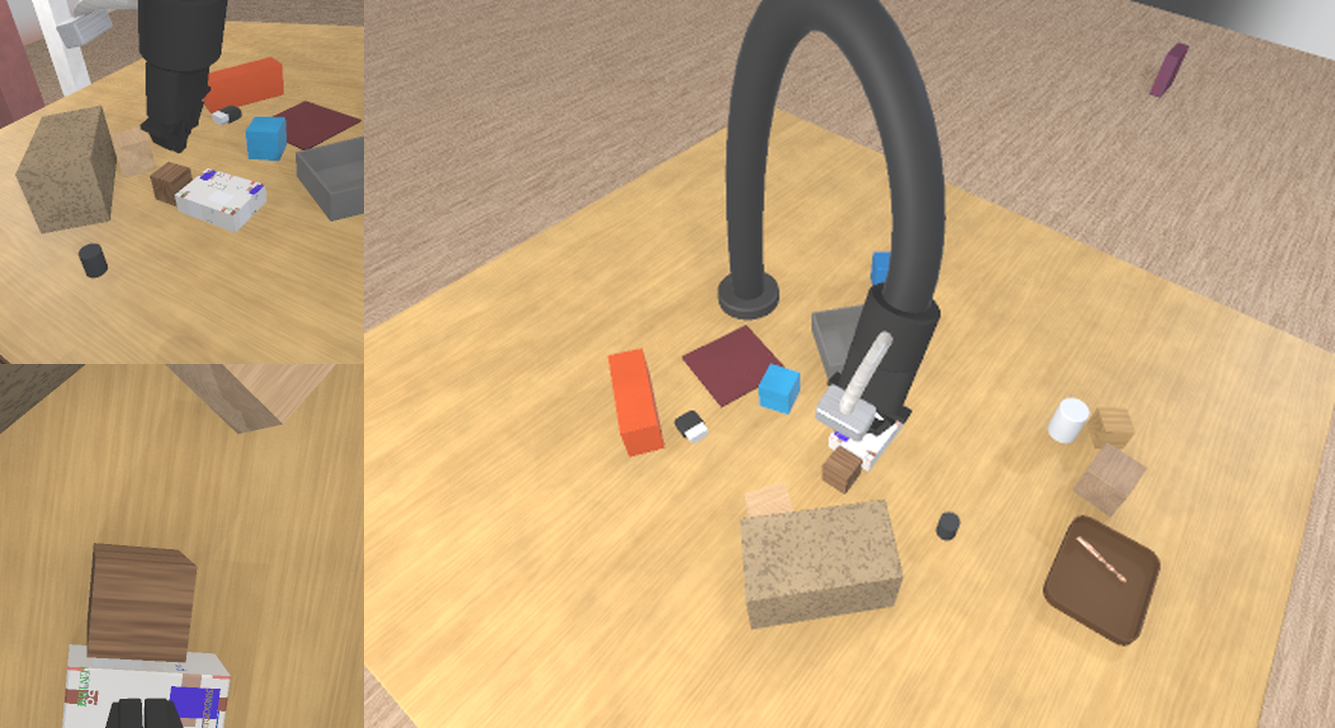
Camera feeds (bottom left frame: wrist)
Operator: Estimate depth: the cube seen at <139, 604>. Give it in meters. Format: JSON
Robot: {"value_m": 0.163}
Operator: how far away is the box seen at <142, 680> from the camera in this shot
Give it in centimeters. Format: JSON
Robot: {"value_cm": 17.8}
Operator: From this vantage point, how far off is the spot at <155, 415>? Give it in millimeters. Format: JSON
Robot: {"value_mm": 188}
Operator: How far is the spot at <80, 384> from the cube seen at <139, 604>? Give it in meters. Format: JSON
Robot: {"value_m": 0.084}
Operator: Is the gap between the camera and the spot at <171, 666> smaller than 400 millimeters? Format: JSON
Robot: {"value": true}
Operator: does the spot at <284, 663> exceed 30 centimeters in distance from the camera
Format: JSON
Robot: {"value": false}
